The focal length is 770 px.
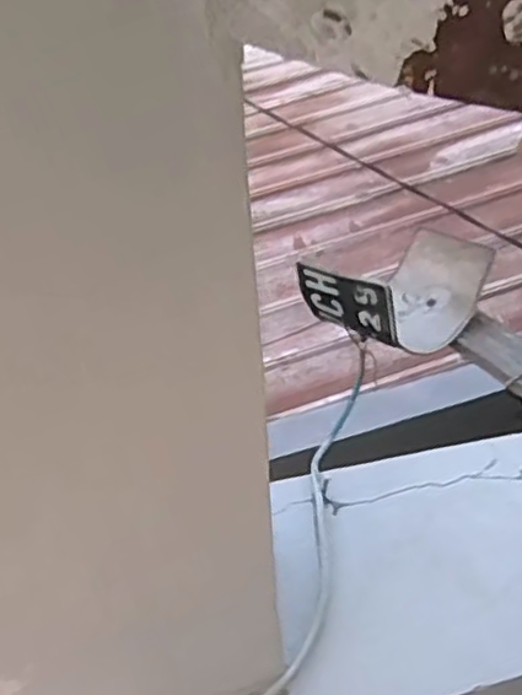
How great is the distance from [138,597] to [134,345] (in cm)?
17.3

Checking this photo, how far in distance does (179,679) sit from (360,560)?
0.568 ft

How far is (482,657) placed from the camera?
1.718ft

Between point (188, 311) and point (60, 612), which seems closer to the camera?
point (188, 311)

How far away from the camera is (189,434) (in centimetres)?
36.0

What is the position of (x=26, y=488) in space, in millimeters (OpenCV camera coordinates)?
(-106, 65, 359)

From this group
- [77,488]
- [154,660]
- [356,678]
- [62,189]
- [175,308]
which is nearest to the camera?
[62,189]

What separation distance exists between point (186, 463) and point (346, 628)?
24.6cm

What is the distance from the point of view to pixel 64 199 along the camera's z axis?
0.949 feet

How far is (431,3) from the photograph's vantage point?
0.249 m

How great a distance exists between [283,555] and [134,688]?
15.7cm

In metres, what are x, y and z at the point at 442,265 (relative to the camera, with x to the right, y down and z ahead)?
(0.195, -0.085, 0.820)

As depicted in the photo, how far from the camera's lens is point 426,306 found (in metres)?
0.817

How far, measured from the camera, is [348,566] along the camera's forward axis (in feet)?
1.898

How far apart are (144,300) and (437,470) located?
411 mm

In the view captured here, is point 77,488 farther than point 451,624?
No

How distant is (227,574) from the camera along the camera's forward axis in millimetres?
431

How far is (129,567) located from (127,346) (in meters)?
0.147

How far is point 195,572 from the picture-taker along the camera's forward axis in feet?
1.401

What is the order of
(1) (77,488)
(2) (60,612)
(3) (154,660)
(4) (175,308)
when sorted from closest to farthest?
1. (4) (175,308)
2. (1) (77,488)
3. (2) (60,612)
4. (3) (154,660)

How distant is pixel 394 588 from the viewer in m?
0.566

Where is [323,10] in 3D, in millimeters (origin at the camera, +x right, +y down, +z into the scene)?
(20, -104, 252)

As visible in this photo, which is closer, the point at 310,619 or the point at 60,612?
the point at 60,612
